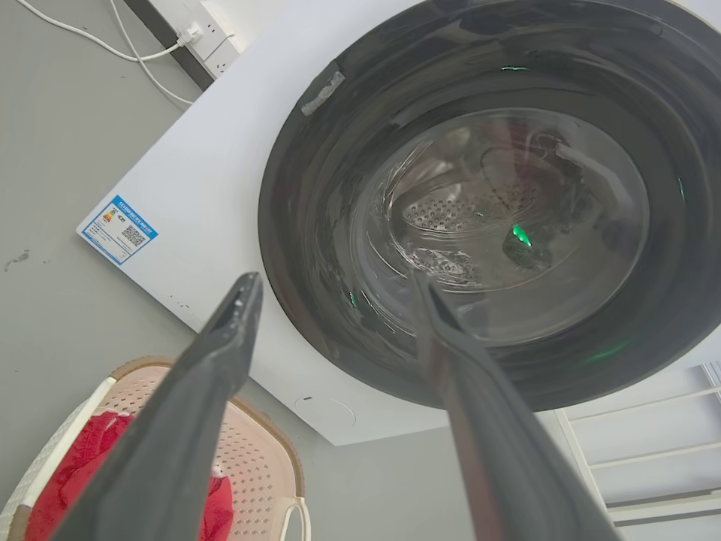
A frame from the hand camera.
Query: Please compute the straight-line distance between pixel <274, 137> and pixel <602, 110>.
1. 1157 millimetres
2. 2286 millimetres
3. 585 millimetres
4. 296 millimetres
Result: 4
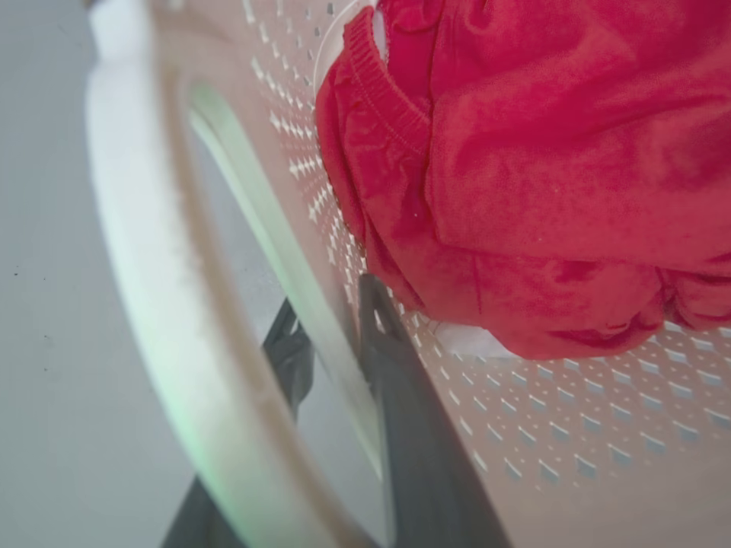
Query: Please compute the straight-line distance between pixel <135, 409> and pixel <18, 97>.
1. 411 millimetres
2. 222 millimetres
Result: 2
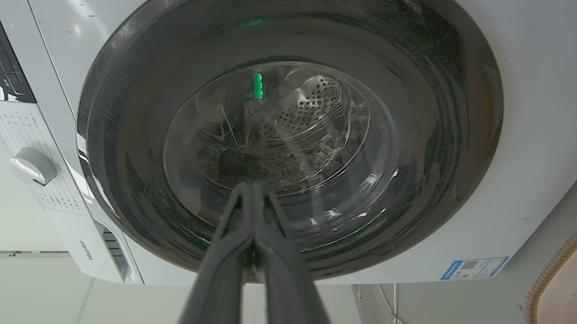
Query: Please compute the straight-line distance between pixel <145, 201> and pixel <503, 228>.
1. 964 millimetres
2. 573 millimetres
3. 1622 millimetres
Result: 2
